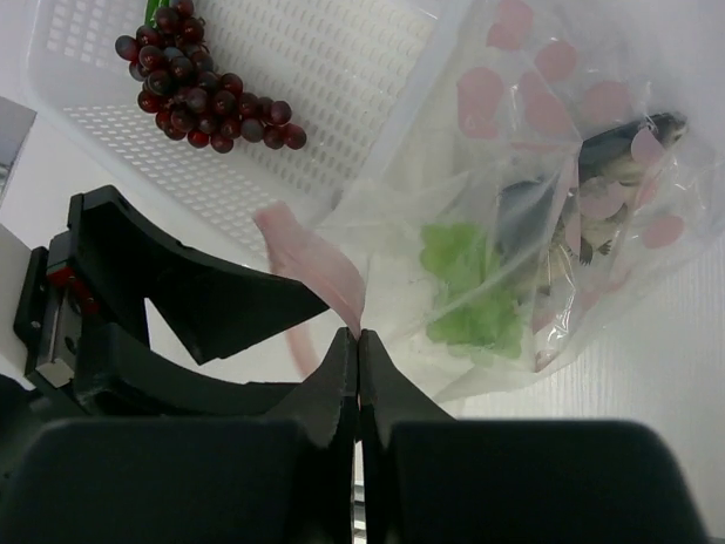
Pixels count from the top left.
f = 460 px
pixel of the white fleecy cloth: Not visible
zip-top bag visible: Yep
